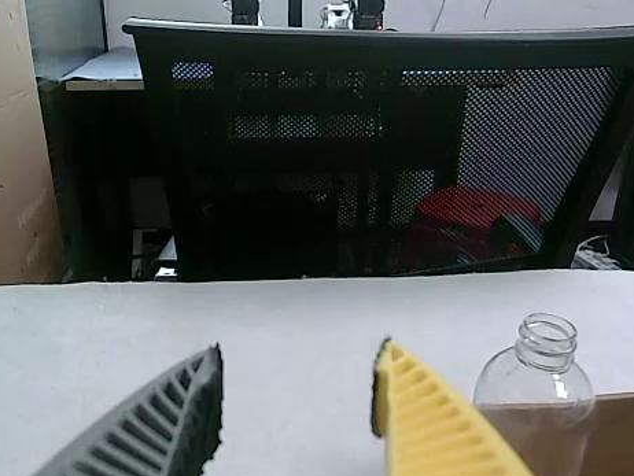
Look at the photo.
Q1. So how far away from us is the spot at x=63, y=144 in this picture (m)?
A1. The camera is 1.418 metres from the spot at x=63, y=144.

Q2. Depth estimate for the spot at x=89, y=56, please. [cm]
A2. Approximately 170.6 centimetres.

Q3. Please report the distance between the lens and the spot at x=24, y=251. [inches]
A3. Close to 46.4 inches.

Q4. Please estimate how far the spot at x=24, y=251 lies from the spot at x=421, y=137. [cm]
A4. 91.1 centimetres

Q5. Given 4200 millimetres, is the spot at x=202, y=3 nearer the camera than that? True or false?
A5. True.

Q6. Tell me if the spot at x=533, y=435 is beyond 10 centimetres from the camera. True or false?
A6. True.

